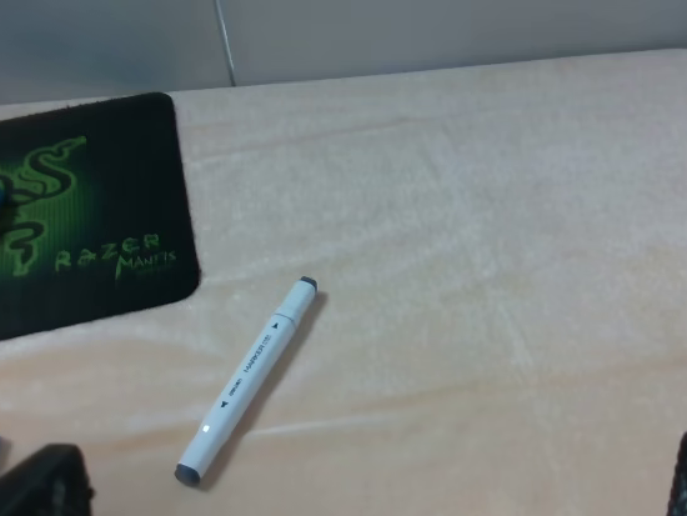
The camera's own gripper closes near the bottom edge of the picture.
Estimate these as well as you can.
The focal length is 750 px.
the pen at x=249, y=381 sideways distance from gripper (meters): 0.059 to the left
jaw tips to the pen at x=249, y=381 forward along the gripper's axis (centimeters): 27.7
